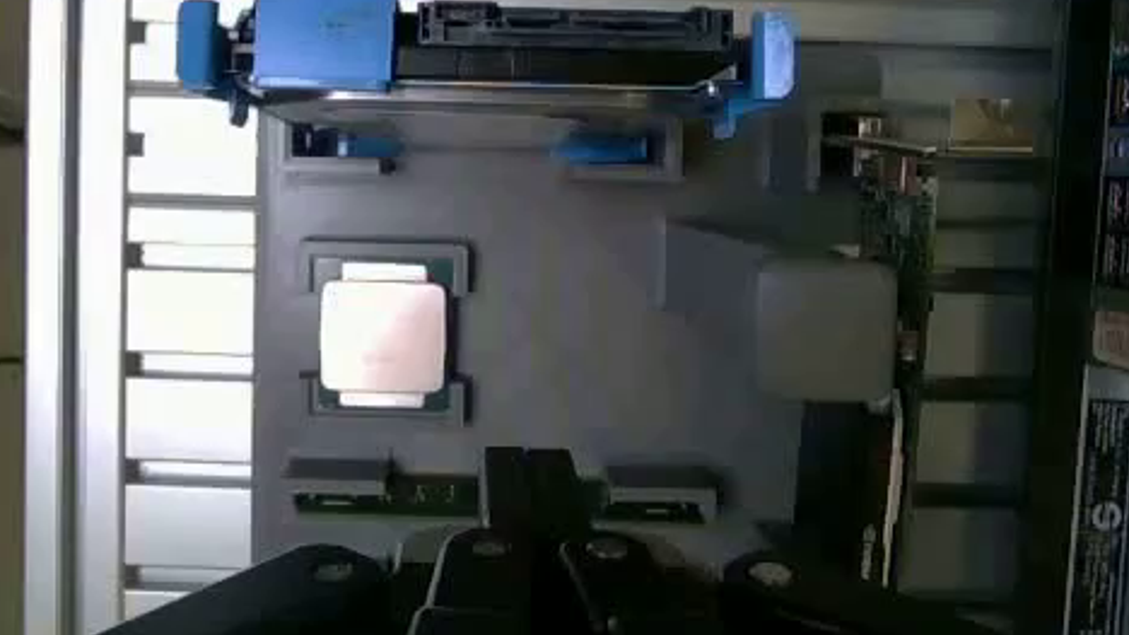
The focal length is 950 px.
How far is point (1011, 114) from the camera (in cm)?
21.1
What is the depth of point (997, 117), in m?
0.210
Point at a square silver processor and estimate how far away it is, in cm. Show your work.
Pixel: (382, 327)
Opposite edges: (383, 281), (383, 406)
Size in the image = 406 - 281 = 125 px
Real size ~ 4.3 cm
Depth = focal length * real size / size in the image = 950 * 4.3 / 125 = 32.7 cm
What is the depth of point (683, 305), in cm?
30.1
